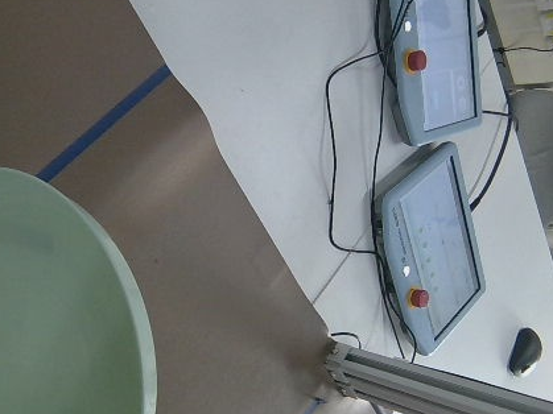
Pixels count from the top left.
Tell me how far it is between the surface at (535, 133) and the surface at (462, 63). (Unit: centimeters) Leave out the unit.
123.3
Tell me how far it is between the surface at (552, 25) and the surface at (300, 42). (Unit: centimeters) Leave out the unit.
195.8
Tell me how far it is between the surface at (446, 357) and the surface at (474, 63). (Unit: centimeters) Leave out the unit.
52.1
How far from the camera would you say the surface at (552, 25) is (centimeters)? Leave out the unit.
241.3
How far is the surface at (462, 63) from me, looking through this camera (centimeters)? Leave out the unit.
103.5
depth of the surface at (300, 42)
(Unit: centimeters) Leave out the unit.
80.3
